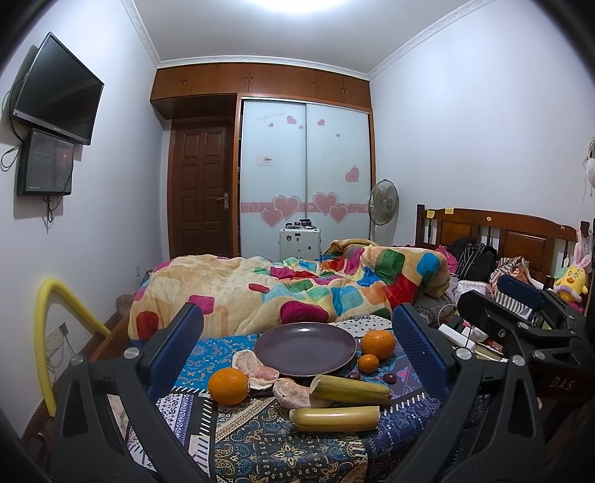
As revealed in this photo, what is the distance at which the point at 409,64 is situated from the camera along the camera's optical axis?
60.40 inches

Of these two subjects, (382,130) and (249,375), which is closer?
(249,375)

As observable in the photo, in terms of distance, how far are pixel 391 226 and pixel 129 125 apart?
2.73m

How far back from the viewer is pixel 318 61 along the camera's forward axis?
2030mm

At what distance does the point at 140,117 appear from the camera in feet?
5.41

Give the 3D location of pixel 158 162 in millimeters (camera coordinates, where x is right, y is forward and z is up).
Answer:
(-1736, 2344, 953)

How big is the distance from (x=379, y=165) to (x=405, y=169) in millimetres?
473

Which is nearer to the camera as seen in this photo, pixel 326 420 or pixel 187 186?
pixel 326 420

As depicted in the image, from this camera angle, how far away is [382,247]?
1.01 m

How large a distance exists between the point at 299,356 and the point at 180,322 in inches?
13.99

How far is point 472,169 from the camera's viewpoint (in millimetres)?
1177

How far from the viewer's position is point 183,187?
2.56 meters

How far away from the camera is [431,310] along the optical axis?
2.587 feet

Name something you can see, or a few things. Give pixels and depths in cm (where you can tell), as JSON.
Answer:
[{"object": "colourful quilt", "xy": [283, 290], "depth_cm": 76.3}, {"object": "small tangerine", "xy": [368, 362], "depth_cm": 33.1}, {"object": "large orange", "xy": [228, 385], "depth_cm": 25.7}, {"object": "yellow foam tube", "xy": [41, 328]}, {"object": "empty purple plate", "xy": [305, 347], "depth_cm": 42.1}]

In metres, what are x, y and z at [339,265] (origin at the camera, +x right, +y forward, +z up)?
(0.235, 1.297, -0.151)

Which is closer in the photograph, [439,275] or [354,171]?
[439,275]

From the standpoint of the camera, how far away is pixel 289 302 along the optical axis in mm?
676

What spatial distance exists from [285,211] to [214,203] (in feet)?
3.24
